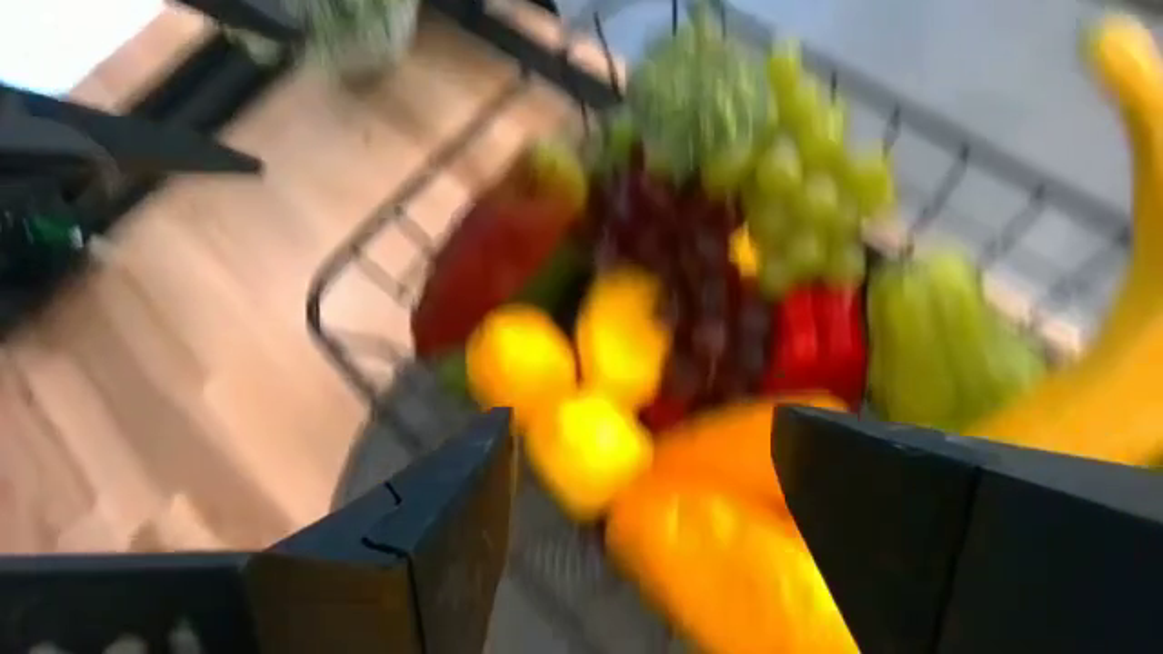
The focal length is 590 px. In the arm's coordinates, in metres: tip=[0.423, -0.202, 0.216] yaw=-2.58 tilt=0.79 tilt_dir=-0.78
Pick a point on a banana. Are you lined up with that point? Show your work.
Banana: at (1087, 415)
Where the gripper would land if it went straight down: (695, 508)
Error right in the image ≈ 0.125 m
Error up in the image ≈ 0.023 m
Image right, in the arm's axes = (cos(yaw), sin(yaw)) = (cos(-2.58), sin(-2.58)) = (-0.846, -0.533)
Image up, in the arm's axes = (-sin(yaw), cos(yaw)) = (0.533, -0.846)
Move = error right × image right + error up × image up = 0.125 × (-0.846, -0.533) + 0.023 × (0.533, -0.846) = (-0.093, -0.086) m
Target = tip + move = (0.423, -0.202) + (-0.093, -0.086) = (0.330, -0.288) m
Length of the move = √((-0.093)² + (-0.086)²) = 0.127 m
Lined up (within 0.02 m)? 0.127 ≥ 0.02, so no
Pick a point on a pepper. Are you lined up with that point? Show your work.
Pepper: at (822, 351)
Where the gripper would land if it went straight down: (695, 508)
Error right in the image ≈ 0.057 m
Error up in the image ≈ 0.067 m
Image right, in the arm's axes = (cos(yaw), sin(yaw)) = (cos(-2.58), sin(-2.58)) = (-0.846, -0.533)
Image up, in the arm's axes = (-sin(yaw), cos(yaw)) = (0.533, -0.846)
Move = error right × image right + error up × image up = 0.057 × (-0.846, -0.533) + 0.067 × (0.533, -0.846) = (-0.013, -0.087) m
Target = tip + move = (0.423, -0.202) + (-0.013, -0.087) = (0.410, -0.289) m
Length of the move = √((-0.013)² + (-0.087)²) = 0.088 m
Lined up (within 0.02 m)? 0.088 ≥ 0.02, so no
